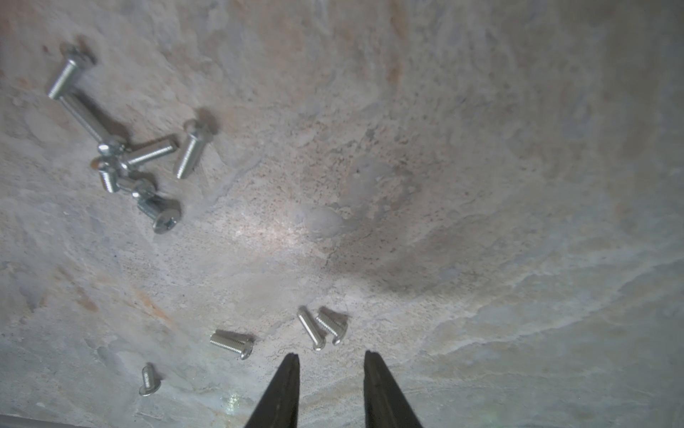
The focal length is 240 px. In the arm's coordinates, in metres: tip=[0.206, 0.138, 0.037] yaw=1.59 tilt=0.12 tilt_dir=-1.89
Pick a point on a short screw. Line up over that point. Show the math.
Short screw: pixel (165, 217)
Spot straight below the gripper: (340, 307)
Gap right in the image ≈ -0.075 m
Gap up in the image ≈ 0.046 m
Image right, in the arm's axes = (cos(yaw), sin(yaw)) = (cos(1.59), sin(1.59)) = (-0.019, 1.000)
Image up, in the arm's axes = (-sin(yaw), cos(yaw)) = (-1.000, -0.019)
Move = gap right * image right + gap up * image up = -0.075 * (-0.019, 1.000) + 0.046 * (-1.000, -0.019) = (-0.045, -0.076) m
Target = tip + move = (0.206, 0.138) + (-0.045, -0.076) = (0.161, 0.062) m
Length of the move = sqrt((-0.045)^2 + (-0.076)^2) = 0.088 m
Lined up to begin with (within 0.02 m)? 0.088 >= 0.02, so no
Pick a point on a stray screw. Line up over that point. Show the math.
Stray screw: pixel (241, 346)
Spot straight below the gripper: (340, 307)
Gap right in the image ≈ -0.056 m
Gap up in the image ≈ -0.028 m
Image right, in the arm's axes = (cos(yaw), sin(yaw)) = (cos(1.59), sin(1.59)) = (-0.019, 1.000)
Image up, in the arm's axes = (-sin(yaw), cos(yaw)) = (-1.000, -0.019)
Move = gap right * image right + gap up * image up = -0.056 * (-0.019, 1.000) + (-0.028) * (-1.000, -0.019) = (0.029, -0.055) m
Target = tip + move = (0.206, 0.138) + (0.029, -0.055) = (0.235, 0.083) m
Length of the move = sqrt(0.029^2 + (-0.055)^2) = 0.062 m
Lined up to begin with (within 0.02 m)? 0.062 >= 0.02, so no
